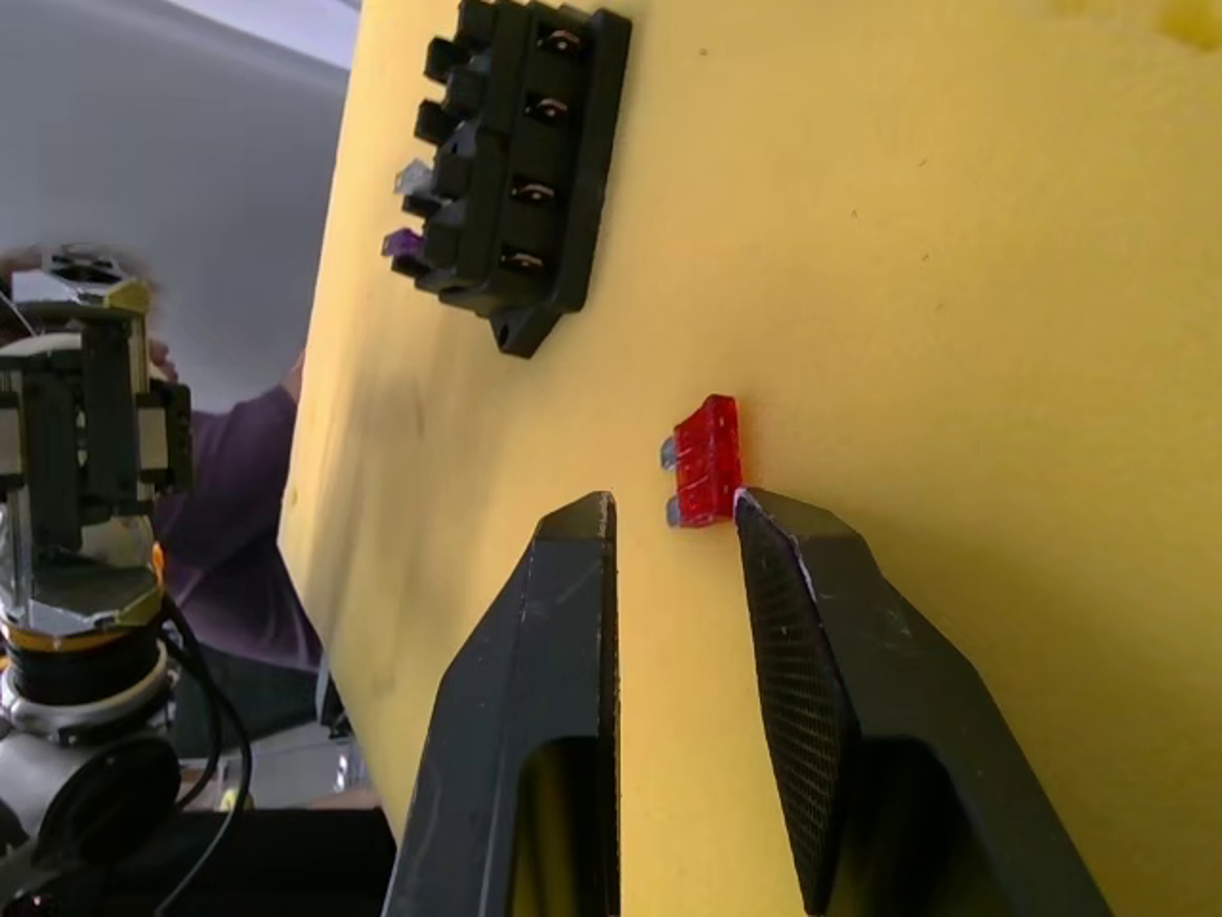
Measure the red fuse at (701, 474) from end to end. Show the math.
Physical span ≈ 1.8 cm
Opposite edges: (698, 410), (704, 526)
Span in pixels = √((704 - 698)² + (526 - 410)²) = 116 px
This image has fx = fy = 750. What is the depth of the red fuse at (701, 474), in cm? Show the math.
Distance from the camera = focal length × physical span / span in pixels = 750 × 1.8 / 116 = 11.6 cm
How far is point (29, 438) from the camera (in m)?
0.205
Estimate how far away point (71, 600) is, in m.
0.195
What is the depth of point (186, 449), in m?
0.242
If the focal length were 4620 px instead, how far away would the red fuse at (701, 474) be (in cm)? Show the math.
Distance from the camera = focal length × physical span / span in pixels = 4620 × 1.8 / 116 = 71.7 cm
